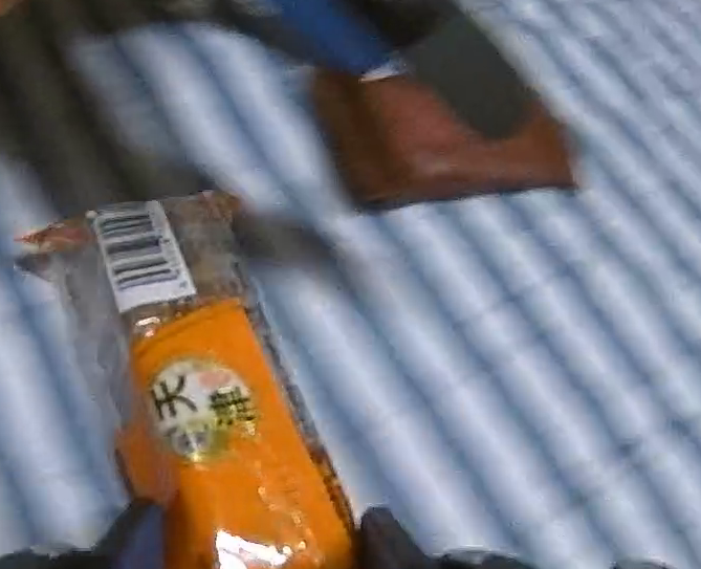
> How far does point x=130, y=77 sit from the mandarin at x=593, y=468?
This image doesn't seem to have a mandarin in it.
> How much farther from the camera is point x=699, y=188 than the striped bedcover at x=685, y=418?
5.1 centimetres more distance.
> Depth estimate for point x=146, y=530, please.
I'd say 11.8 centimetres.
